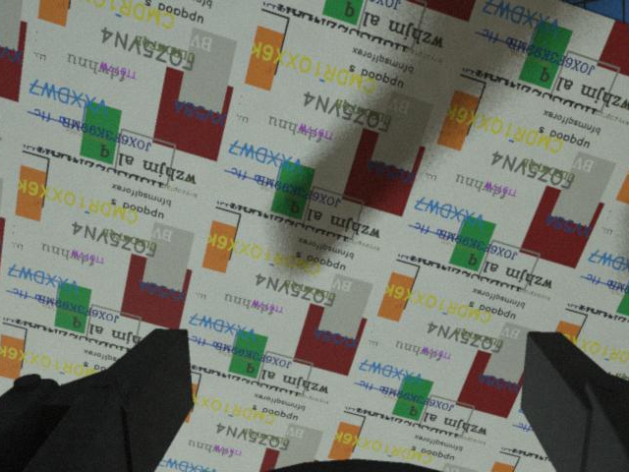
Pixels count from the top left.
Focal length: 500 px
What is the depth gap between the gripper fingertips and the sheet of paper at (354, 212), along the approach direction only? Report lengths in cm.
1.7 cm.
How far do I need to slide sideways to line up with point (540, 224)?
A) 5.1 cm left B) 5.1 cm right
B)
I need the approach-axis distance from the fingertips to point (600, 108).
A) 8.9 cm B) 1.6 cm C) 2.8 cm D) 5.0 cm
B)
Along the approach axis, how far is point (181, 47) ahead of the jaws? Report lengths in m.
0.014 m.
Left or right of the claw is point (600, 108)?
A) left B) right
B)
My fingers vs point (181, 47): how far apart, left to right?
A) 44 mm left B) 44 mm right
A)
